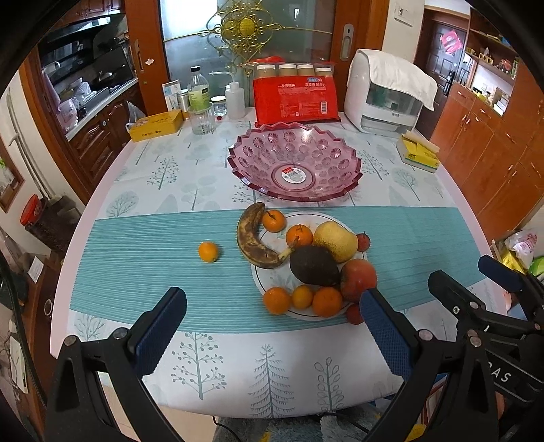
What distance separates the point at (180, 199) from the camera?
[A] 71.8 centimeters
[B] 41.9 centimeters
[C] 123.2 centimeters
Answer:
B
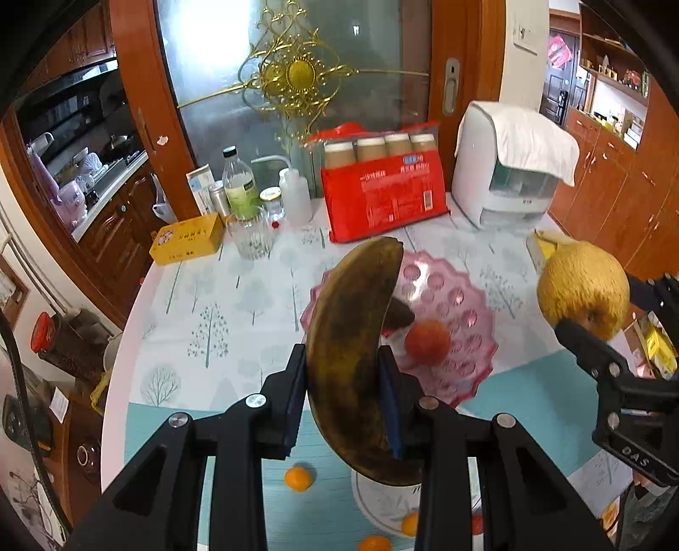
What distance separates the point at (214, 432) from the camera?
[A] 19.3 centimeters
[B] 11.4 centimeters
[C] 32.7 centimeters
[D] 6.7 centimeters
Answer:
D
